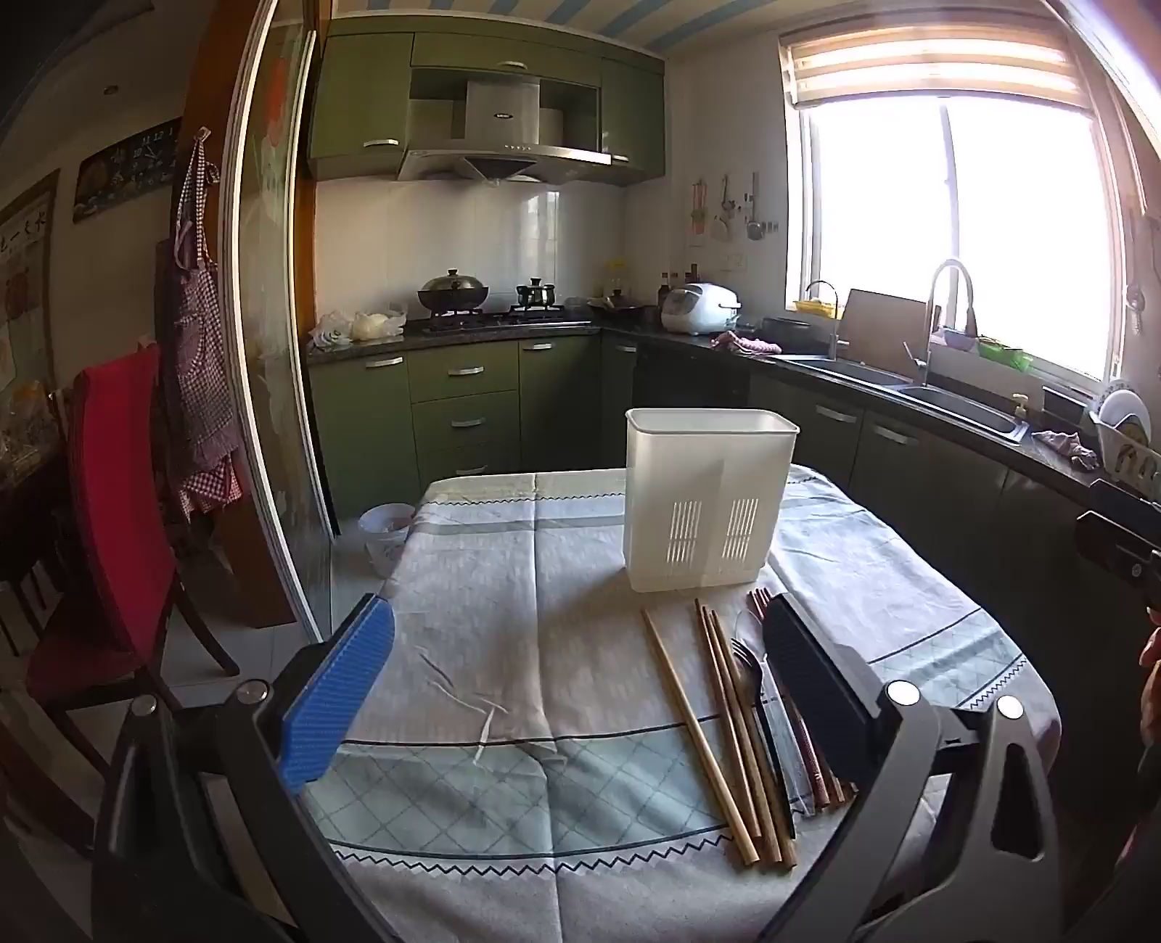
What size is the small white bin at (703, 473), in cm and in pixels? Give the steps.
Physical size ≈ 16.3 cm
Edge pixels: (708, 585), (712, 409)
Size in the image = √((712 − 708)² + (585 − 409)²) = 176 px
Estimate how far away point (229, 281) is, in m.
0.564
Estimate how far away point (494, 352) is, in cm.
176.5
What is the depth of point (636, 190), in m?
2.163
